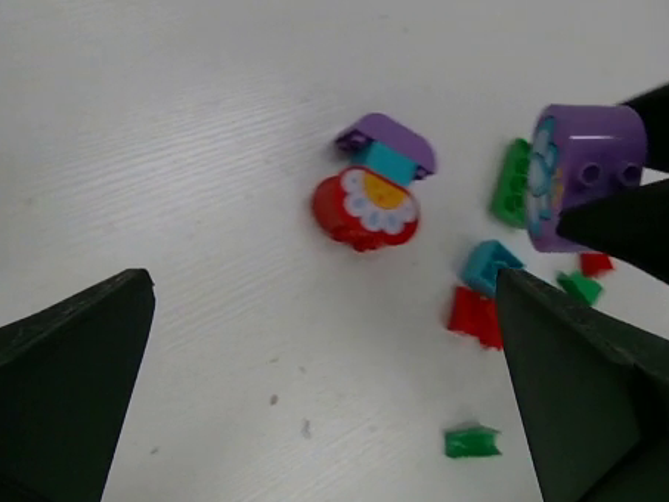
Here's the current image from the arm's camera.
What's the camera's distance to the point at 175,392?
Maybe 32.4 centimetres.
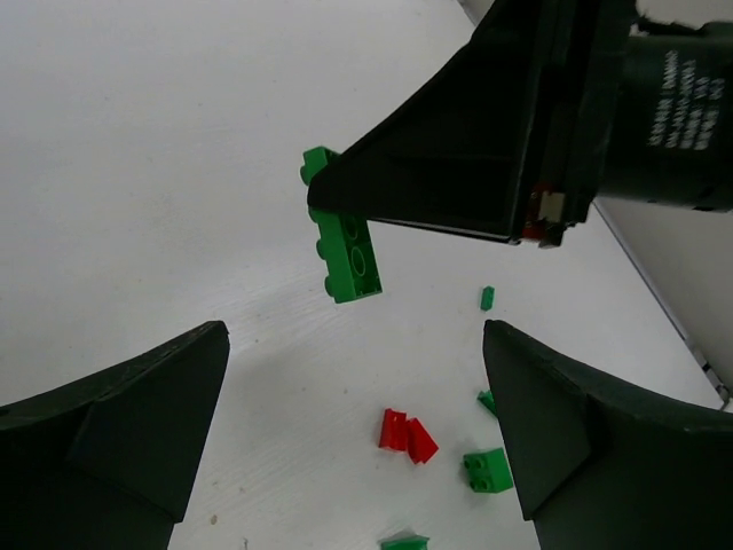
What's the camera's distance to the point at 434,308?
Maybe 43.2 centimetres.
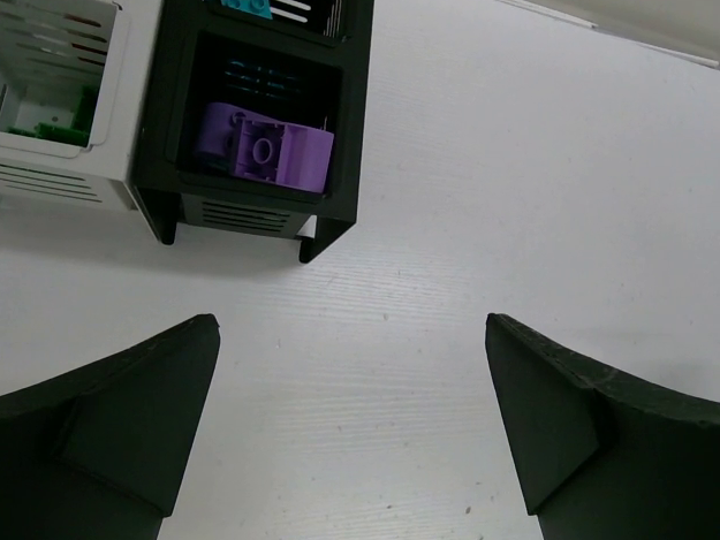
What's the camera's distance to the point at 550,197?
Maybe 44.4 centimetres.
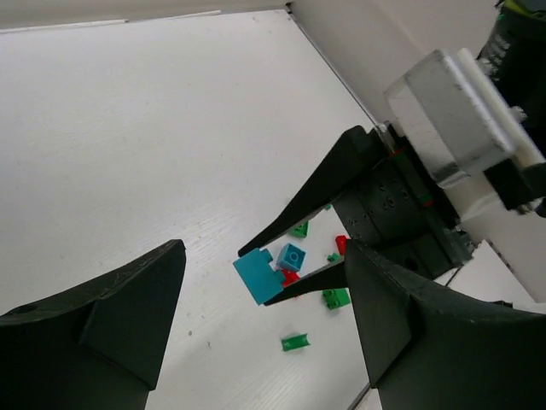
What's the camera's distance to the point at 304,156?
Maybe 61.4 centimetres.
